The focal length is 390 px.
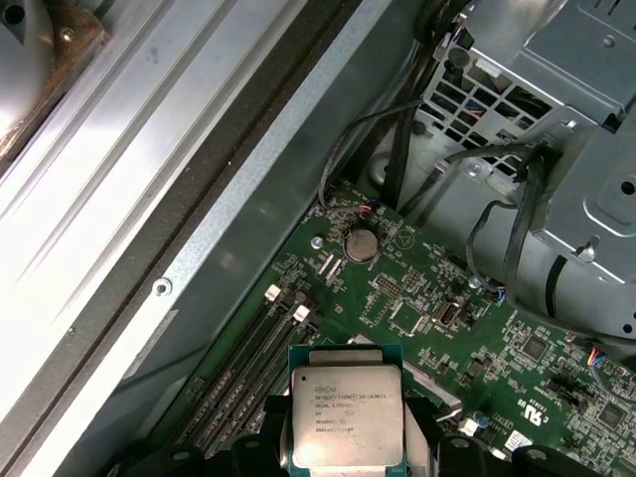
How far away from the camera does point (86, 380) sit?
0.324ft

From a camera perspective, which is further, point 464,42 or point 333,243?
point 333,243

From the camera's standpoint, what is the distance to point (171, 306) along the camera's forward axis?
0.102m

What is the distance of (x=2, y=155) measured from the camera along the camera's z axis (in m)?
0.275

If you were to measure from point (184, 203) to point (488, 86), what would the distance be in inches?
6.41

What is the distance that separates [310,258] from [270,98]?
0.501 feet

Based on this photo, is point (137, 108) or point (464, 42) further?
point (137, 108)

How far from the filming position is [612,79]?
0.169 meters

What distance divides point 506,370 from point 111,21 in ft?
1.206

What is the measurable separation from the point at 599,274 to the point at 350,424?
124mm

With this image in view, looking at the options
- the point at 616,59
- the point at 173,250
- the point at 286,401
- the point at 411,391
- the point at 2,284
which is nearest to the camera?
the point at 173,250

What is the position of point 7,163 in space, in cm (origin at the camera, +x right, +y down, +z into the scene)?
(-22.4, -5.8, 28.0)

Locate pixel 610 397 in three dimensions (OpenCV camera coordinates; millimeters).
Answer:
(176, 92, 234)

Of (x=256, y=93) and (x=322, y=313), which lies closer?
(x=256, y=93)

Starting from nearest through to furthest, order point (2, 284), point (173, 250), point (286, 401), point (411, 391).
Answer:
point (173, 250) < point (286, 401) < point (411, 391) < point (2, 284)

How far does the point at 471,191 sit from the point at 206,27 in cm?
22.3

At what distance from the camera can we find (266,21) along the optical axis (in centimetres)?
28.3

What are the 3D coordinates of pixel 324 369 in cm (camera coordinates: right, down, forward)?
(0.2, 4.7, 14.7)

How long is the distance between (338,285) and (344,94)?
0.115 m

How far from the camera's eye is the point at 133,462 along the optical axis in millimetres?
239

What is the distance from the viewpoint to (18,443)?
98 mm

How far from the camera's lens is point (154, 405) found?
9.15 inches

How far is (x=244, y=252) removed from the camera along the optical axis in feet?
0.622
